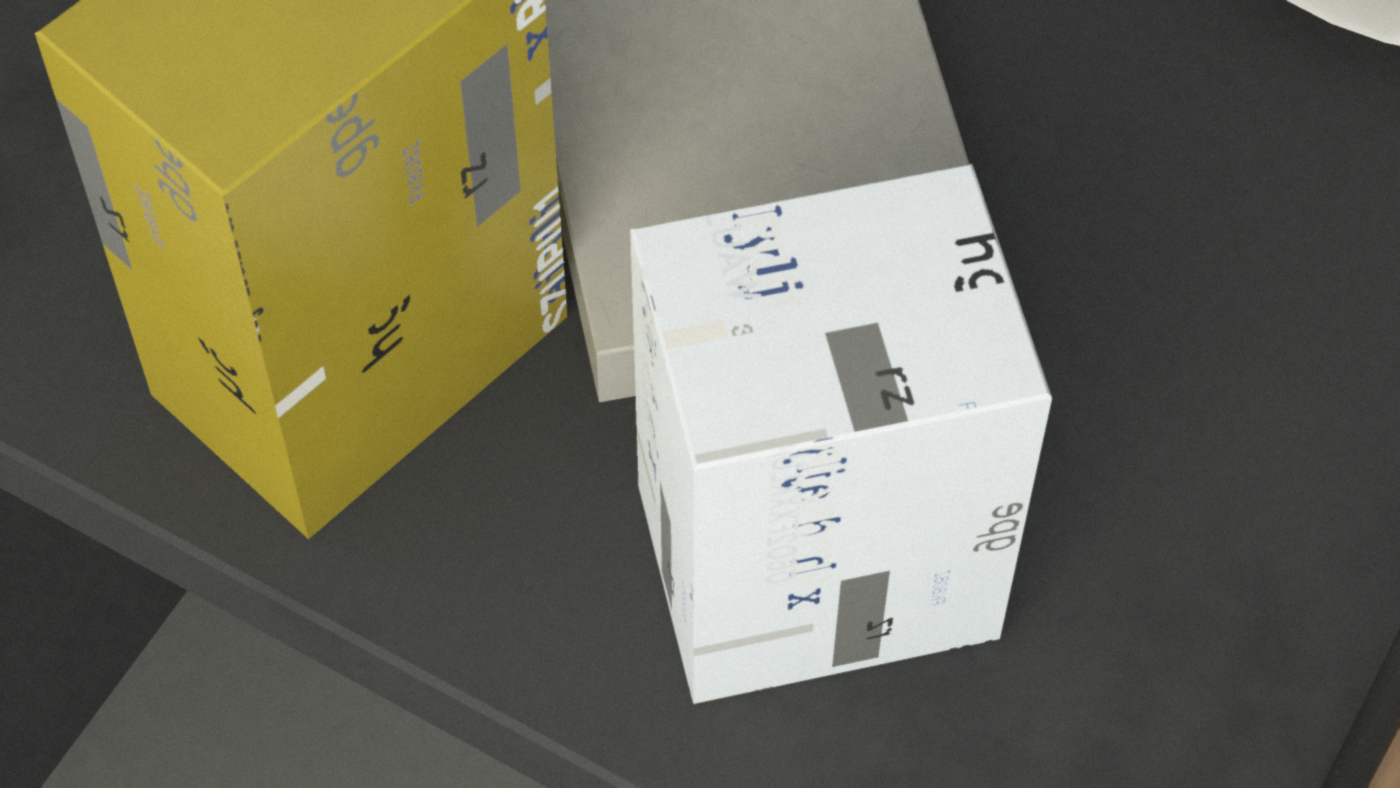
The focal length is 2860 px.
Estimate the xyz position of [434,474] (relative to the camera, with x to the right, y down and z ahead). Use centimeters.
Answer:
(-6.9, 2.1, 73.8)

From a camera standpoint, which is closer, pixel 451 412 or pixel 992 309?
pixel 992 309

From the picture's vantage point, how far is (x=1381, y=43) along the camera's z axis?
0.809m

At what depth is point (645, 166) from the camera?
29.76 inches

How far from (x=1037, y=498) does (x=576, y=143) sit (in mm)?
154

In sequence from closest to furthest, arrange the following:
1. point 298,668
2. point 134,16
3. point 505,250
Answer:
point 134,16
point 505,250
point 298,668

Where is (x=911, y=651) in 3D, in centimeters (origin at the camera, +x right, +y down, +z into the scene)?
(5.2, 6.4, 70.8)

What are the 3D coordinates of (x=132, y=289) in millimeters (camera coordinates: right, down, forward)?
(-138, -25, 694)

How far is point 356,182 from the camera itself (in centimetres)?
63.2

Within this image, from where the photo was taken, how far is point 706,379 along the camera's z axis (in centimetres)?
61.2

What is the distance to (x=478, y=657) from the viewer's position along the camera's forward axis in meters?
0.711

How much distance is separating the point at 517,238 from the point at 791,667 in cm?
12.6

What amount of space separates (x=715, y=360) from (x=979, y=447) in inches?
2.41

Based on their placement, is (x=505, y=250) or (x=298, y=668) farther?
(x=298, y=668)

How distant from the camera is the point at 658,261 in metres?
0.627

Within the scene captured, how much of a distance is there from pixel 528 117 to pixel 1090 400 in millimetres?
175

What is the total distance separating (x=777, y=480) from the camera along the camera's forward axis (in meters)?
0.614

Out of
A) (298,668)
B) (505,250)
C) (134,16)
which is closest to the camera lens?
(134,16)

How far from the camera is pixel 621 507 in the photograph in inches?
28.85

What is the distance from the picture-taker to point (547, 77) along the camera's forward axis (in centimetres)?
66.8

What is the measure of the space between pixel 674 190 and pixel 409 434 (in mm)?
95

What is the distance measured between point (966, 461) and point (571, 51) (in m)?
0.206
